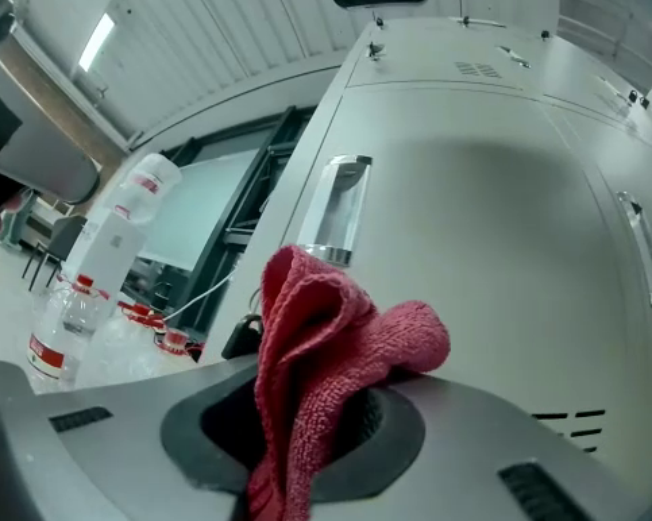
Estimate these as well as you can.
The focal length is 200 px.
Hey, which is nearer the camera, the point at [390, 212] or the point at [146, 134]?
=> point at [390, 212]
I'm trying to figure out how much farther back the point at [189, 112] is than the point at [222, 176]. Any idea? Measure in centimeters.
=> 44.5
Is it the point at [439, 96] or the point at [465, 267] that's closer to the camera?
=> point at [465, 267]
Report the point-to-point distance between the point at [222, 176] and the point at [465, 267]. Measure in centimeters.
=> 209.3
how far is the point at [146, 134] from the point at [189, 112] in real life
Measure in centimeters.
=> 149.4
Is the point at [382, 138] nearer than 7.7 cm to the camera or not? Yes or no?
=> no
